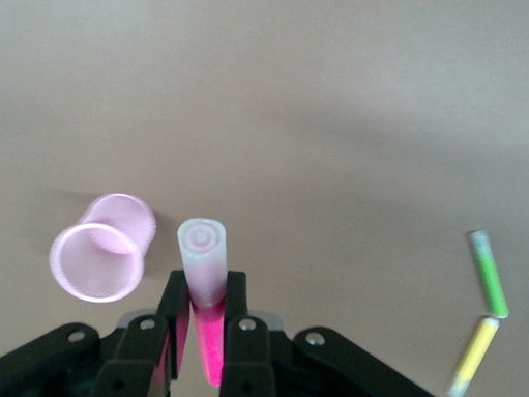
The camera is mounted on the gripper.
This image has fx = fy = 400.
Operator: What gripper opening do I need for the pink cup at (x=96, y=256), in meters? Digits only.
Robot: 0.088
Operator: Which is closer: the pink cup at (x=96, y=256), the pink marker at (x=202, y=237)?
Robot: pink marker
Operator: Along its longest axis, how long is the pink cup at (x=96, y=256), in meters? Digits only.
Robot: 0.129
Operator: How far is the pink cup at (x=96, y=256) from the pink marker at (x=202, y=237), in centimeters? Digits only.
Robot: 39.2
